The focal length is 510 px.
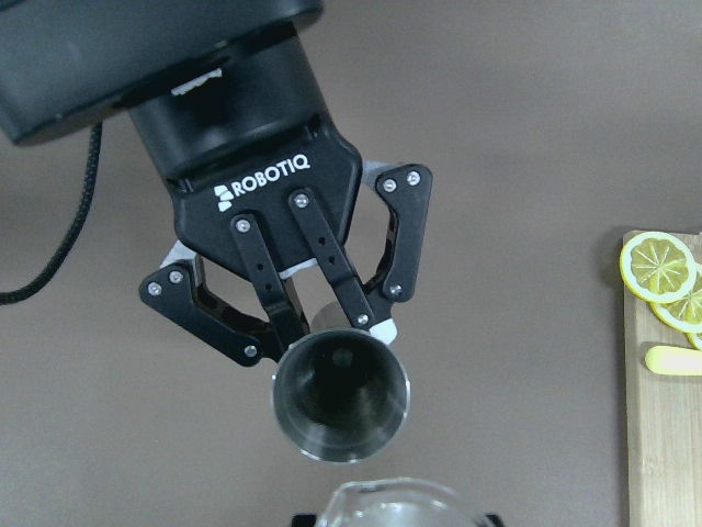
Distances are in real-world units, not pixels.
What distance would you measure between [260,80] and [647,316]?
14.66 inches

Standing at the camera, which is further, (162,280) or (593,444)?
(593,444)

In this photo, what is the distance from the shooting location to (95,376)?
1.335 ft

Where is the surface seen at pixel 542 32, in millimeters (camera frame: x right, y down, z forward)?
(178, -214, 473)

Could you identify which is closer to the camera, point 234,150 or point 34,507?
point 234,150

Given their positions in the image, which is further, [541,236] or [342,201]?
[541,236]

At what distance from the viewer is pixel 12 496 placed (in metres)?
0.39

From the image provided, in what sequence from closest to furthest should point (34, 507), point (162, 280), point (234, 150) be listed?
point (234, 150) → point (162, 280) → point (34, 507)

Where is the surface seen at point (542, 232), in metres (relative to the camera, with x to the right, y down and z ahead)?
(0.163, -0.025, 0.435)

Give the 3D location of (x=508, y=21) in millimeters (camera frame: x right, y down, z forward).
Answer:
(146, -225, 475)

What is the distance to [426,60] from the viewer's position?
18.34 inches

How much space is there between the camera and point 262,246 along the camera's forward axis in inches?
7.20

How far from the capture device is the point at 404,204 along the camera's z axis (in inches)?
7.01

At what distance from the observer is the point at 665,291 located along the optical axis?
1.310 ft

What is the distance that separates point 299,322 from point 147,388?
0.877 ft

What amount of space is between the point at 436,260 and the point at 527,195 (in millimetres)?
100

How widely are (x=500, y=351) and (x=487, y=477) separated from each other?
0.320ft

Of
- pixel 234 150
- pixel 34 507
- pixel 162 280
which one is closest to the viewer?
pixel 234 150

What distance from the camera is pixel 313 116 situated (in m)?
0.17

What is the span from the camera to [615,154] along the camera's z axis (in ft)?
1.48

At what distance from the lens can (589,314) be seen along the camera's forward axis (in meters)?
0.42

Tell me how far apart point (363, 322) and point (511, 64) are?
37.0 centimetres

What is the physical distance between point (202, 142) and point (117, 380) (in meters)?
0.31
